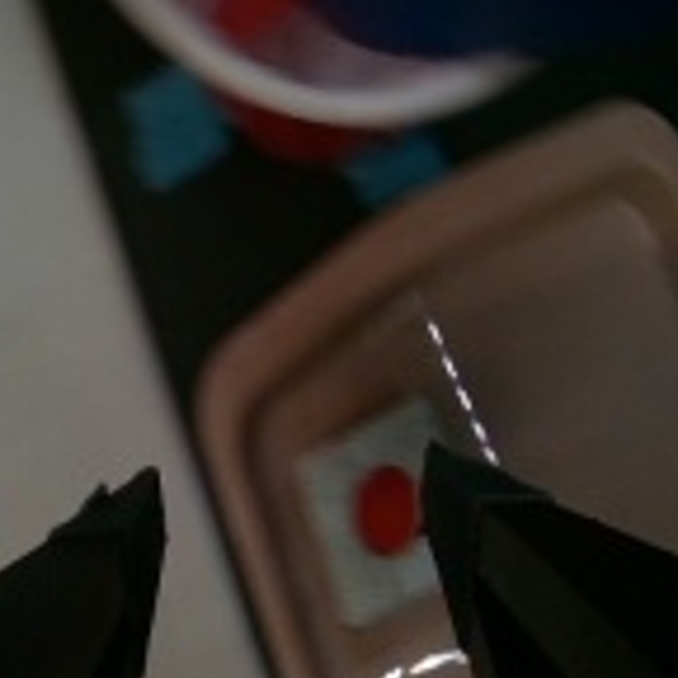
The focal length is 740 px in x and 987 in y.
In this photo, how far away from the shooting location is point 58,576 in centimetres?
9.5

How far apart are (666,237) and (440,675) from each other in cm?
11.4

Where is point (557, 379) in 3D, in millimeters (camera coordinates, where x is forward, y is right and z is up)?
(221, 63, -9)

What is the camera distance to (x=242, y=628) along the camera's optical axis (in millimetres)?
208

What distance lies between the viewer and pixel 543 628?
100 mm

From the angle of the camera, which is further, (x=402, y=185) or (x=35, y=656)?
(x=402, y=185)

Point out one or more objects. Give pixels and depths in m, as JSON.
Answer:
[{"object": "small toy", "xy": [379, 515], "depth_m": 0.212}, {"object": "pink tray", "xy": [595, 421], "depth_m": 0.221}]

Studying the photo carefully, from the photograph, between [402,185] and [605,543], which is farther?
[402,185]

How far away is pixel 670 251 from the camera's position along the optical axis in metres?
0.22

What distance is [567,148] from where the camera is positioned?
0.724 feet

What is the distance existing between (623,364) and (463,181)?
6.1 cm

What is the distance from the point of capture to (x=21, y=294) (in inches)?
8.19

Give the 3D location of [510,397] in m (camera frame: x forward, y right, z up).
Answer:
(0.219, 0.049, -0.013)

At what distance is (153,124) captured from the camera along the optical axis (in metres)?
0.21

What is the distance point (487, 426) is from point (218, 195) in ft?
0.30

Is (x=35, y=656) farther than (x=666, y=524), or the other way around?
(x=666, y=524)

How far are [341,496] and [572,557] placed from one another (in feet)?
0.38

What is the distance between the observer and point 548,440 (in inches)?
8.65
